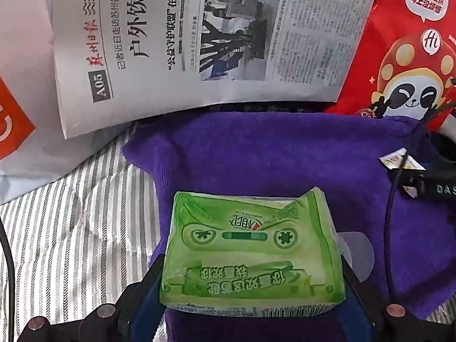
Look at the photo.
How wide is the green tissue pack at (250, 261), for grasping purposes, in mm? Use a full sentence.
For the green tissue pack at (250, 261), the width is 66 mm.

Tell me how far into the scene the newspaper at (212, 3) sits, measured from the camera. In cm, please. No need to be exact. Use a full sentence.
The newspaper at (212, 3) lies at roughly 16 cm from the camera.

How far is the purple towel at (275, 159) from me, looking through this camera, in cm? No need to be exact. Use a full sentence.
The camera is separated from the purple towel at (275, 159) by 24 cm.

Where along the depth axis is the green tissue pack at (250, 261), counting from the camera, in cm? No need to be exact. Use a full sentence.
The distance between the lens and the green tissue pack at (250, 261) is 9 cm.

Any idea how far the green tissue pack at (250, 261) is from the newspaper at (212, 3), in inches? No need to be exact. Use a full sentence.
As the crow flies, the green tissue pack at (250, 261) to the newspaper at (212, 3) is 7 in.

